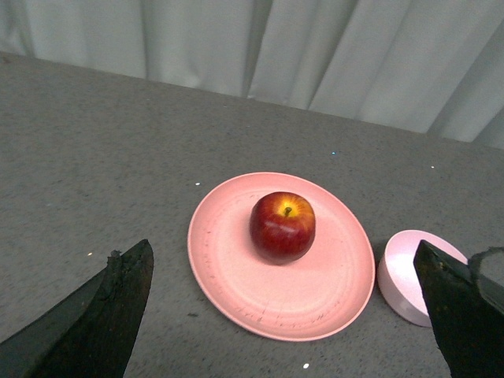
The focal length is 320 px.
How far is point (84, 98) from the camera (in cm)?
53.6
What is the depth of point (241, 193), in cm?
43.1
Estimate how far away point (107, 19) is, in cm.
53.2
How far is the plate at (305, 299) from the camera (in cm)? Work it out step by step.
True size ≈ 22.2 cm
Edges: (194, 213), (368, 300)
Size in pixels = sqrt((368 - 194)^2 + (300 - 213)^2) = 195 px
Distance = focal length * true size / size in pixels = 320 * 22.2 / 195 = 36.4 cm
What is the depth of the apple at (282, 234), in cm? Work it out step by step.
True size ≈ 8.2 cm
Edges: (282, 191), (282, 264)
Size in pixels = 264 - 191 = 73 px
Distance = focal length * true size / size in pixels = 320 * 8.2 / 73 = 35.9 cm
